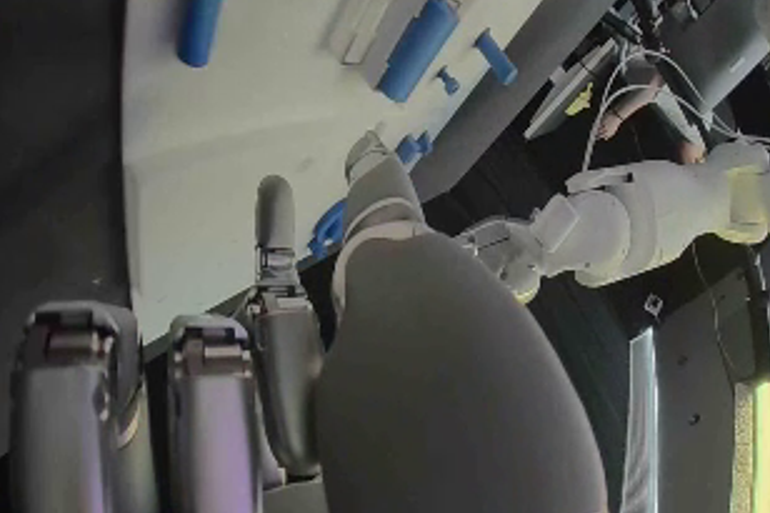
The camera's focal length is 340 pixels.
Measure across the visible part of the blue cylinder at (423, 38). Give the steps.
Physical size ~ 5.8 cm
Edge pixels: (387, 93), (446, 4)
Size in pixels = sqrt((446 - 387)**2 + (93 - 4)**2) = 107 px
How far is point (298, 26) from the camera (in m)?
0.148
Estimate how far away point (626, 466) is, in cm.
172.7
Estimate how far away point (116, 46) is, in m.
0.099
